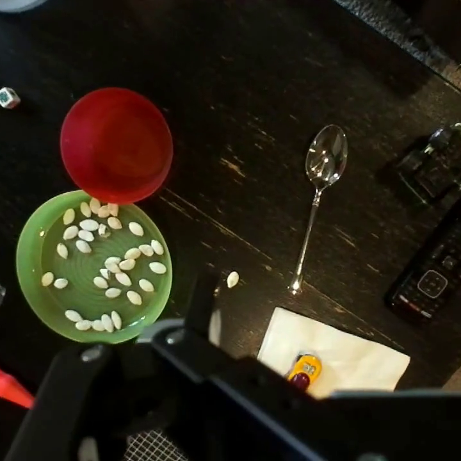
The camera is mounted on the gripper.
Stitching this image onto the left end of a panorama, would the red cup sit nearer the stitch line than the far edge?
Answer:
no
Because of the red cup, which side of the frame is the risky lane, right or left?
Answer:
left
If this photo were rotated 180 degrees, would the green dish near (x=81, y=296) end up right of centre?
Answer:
yes
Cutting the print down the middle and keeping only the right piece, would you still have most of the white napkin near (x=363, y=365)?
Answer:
yes
